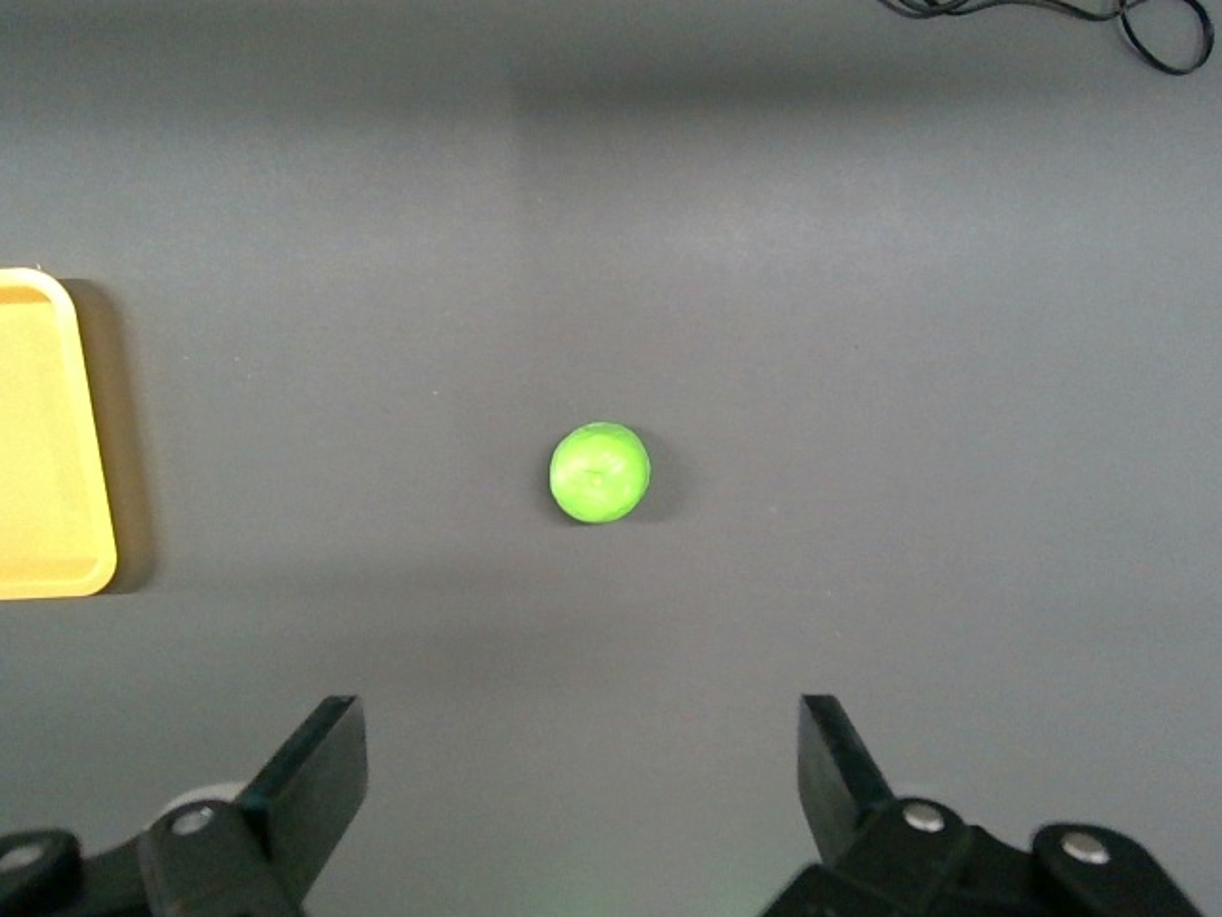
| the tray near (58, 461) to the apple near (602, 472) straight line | 0.47 m |
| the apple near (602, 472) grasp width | 0.08 m |
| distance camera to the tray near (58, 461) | 0.62 m |
